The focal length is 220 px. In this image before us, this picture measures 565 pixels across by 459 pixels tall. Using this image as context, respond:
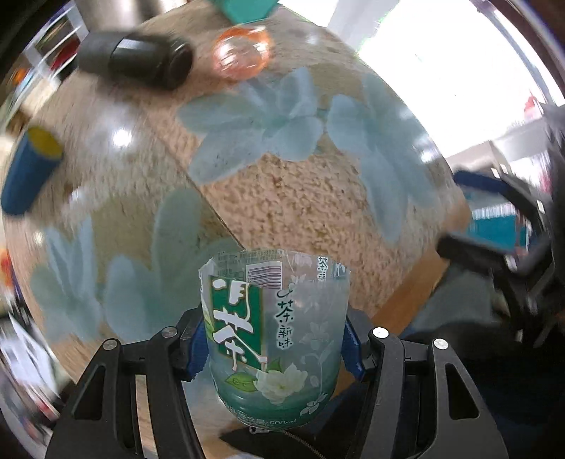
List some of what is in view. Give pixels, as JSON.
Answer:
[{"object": "clear cut-off tea-bottle cup", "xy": [275, 339]}]

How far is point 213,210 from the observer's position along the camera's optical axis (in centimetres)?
19.7

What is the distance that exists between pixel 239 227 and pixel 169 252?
72mm

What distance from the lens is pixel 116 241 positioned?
17.6 centimetres

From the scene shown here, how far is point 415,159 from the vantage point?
0.810 feet

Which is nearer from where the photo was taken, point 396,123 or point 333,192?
point 333,192

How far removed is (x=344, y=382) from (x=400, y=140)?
32.2 cm

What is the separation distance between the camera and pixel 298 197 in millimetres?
212

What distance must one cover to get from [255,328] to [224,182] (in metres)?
0.166

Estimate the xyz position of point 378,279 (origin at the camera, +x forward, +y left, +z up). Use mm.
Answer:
(222, -114, -51)

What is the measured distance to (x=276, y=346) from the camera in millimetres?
60

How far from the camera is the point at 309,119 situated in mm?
221

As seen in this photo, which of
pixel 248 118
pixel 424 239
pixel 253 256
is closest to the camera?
pixel 253 256

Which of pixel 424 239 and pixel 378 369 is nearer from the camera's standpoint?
pixel 378 369

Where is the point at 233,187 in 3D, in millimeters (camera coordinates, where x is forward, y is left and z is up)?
(201, 43, 45)

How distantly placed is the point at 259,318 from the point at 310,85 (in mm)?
274

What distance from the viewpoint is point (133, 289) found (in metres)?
0.177

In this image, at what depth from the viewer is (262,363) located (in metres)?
0.061
